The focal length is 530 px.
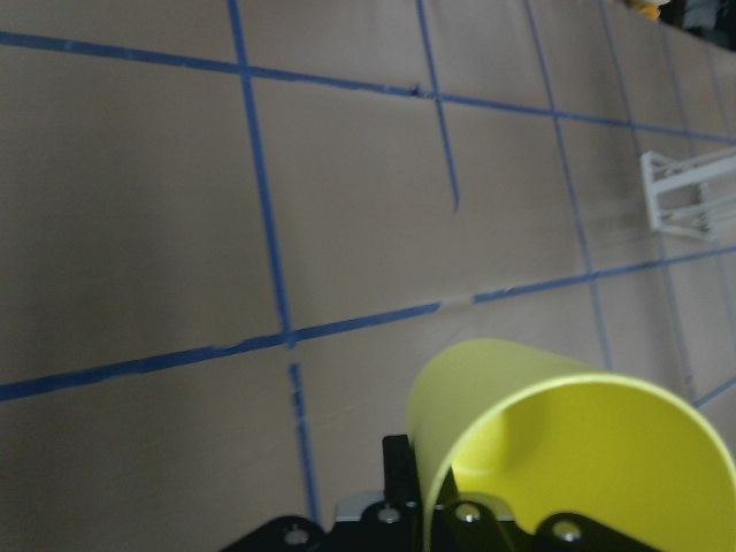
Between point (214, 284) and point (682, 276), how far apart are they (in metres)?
0.855

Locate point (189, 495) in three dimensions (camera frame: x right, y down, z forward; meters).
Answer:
(-0.131, 0.156, 0.382)

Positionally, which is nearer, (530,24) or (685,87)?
(530,24)

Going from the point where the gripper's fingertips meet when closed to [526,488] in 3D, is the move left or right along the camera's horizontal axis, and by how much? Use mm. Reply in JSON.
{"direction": "right", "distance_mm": 41}

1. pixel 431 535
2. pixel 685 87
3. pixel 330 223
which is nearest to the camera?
pixel 431 535

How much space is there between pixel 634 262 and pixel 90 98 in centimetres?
78.1

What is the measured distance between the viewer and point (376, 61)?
58.4cm

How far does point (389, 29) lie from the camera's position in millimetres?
605

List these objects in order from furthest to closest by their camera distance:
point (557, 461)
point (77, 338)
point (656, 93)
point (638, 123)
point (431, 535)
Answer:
1. point (656, 93)
2. point (638, 123)
3. point (77, 338)
4. point (557, 461)
5. point (431, 535)

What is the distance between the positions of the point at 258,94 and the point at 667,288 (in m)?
0.758

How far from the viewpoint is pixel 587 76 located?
87.0 cm

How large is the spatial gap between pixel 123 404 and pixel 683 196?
1024 mm

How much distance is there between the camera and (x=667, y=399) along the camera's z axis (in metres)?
0.133

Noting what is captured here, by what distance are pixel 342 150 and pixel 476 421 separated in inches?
17.50

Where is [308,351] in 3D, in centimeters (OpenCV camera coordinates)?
(-5.4, 6.4, 46.3)

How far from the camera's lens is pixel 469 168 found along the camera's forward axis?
646mm

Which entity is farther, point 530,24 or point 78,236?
point 530,24

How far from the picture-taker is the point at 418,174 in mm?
589

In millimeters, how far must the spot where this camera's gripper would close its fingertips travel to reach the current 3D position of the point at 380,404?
344

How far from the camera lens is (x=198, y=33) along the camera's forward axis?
18.05 inches

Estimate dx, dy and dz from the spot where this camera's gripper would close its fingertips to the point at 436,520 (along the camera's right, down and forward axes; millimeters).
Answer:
(1, -6, -47)

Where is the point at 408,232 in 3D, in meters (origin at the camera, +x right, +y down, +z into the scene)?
(0.040, -0.048, 0.564)

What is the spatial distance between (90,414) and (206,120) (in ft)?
0.810

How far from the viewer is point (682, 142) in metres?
1.059

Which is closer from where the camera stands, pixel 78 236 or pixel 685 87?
pixel 78 236

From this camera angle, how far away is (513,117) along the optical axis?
72.1cm

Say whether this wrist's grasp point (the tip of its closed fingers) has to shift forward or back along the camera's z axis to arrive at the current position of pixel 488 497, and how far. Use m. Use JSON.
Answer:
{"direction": "back", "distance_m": 0.036}
